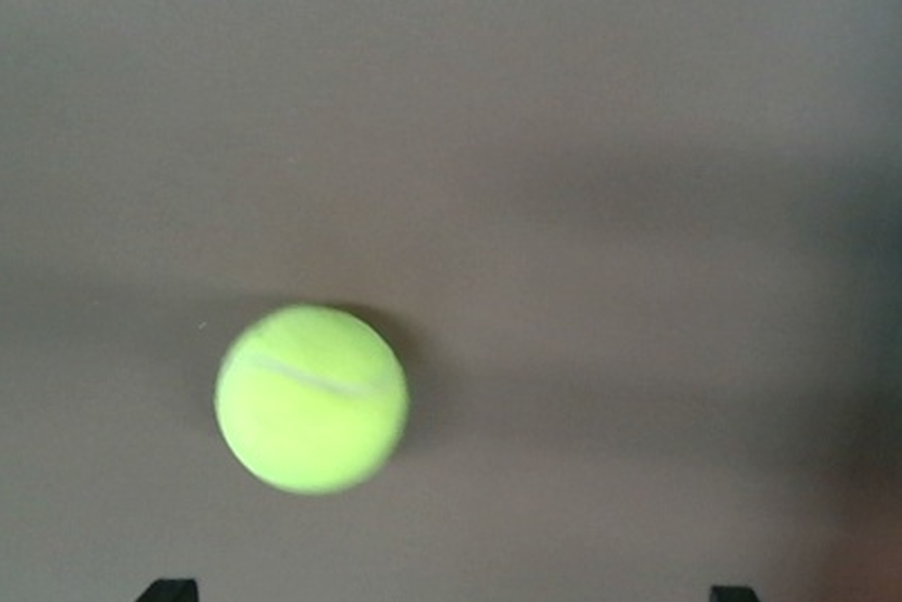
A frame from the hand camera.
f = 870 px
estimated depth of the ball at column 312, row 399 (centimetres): 31
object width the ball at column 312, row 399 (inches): 3
